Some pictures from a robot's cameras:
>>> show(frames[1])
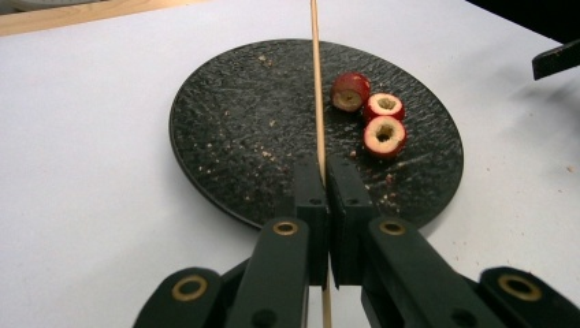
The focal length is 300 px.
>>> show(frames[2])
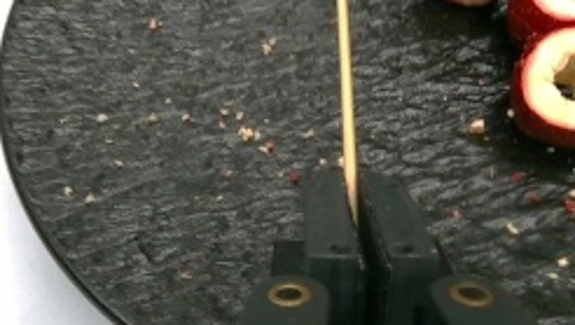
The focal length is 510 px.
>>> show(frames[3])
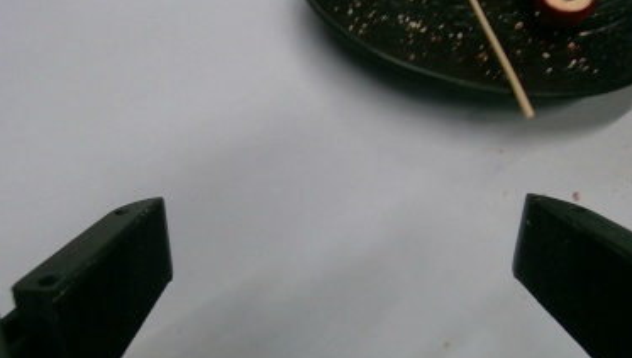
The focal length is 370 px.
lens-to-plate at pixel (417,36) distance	20.5 centimetres
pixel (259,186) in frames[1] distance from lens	18.1 centimetres
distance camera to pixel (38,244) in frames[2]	13.3 centimetres
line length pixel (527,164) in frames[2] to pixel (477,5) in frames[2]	5.8 centimetres
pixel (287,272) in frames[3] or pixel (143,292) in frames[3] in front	pixel (143,292) in frames[3]
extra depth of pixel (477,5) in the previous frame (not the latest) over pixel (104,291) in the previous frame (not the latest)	5.9 centimetres
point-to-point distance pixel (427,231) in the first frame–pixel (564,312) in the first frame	14.7 centimetres
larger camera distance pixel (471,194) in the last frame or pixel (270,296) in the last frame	pixel (471,194) in the last frame
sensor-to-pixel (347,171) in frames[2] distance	11.9 centimetres
